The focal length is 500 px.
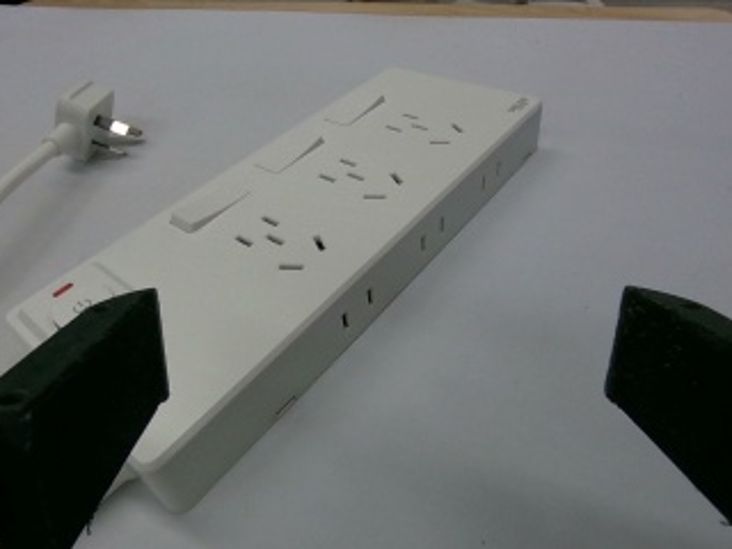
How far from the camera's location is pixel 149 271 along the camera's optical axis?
161mm

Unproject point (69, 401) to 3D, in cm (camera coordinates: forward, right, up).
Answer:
(6.4, -4.0, -1.7)

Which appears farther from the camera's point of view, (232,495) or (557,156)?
(557,156)

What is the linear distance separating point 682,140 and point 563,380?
15.3cm

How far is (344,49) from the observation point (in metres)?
0.350

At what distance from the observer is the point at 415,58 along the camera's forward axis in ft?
1.074

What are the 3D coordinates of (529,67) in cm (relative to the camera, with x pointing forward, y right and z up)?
(30.2, 9.8, 12.4)

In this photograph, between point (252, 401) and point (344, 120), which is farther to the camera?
point (344, 120)

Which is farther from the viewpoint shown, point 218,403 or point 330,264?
point 330,264

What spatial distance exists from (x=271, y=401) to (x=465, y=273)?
8.6cm

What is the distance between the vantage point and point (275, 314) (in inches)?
5.67

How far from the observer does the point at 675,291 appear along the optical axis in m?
0.171

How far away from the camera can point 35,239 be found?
221 millimetres

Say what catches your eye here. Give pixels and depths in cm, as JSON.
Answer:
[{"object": "strip", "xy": [92, 117], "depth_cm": 25.0}]

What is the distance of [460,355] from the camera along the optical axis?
159mm

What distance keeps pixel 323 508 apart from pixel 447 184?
116mm

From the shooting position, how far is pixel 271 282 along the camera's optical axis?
6.06 inches

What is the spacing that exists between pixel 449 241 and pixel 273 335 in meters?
0.088
